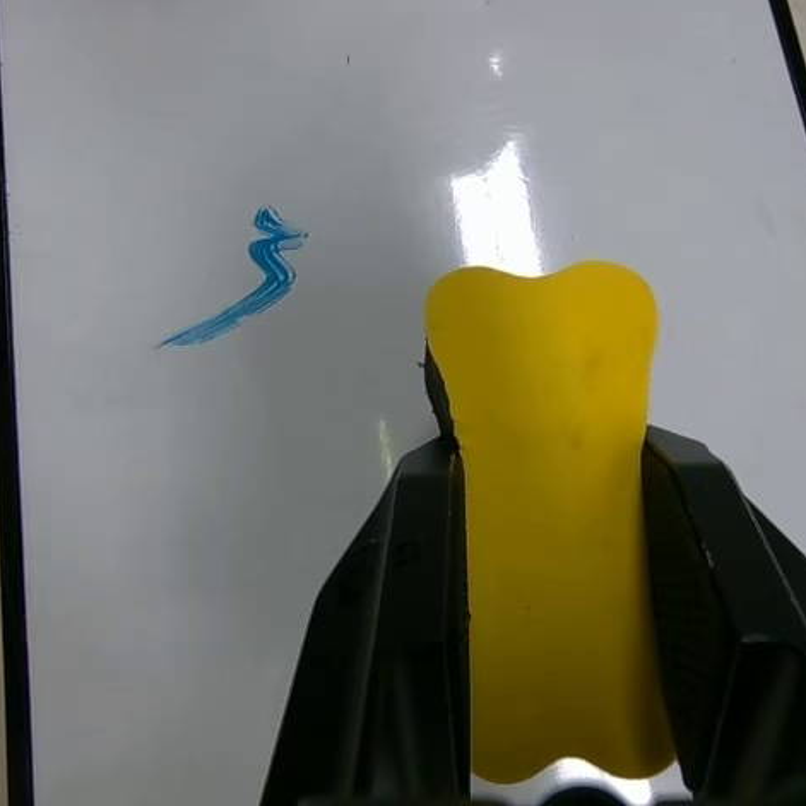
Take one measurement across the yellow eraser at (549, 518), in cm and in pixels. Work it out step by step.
Real size ≈ 6.0 cm
Opposite edges: (539, 278), (560, 757)
Apparent size = √((560 − 539)² + (757 − 278)²) = 479 px
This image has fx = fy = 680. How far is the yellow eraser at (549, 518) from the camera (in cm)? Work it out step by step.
Depth = focal length × real size ÷ apparent size = 680 × 6.0 ÷ 479 = 8.5 cm
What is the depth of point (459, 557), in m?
0.07
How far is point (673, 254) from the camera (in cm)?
15.6
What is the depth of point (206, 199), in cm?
15.3
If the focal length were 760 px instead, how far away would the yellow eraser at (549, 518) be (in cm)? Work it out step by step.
Depth = focal length × real size ÷ apparent size = 760 × 6.0 ÷ 479 = 9.5 cm
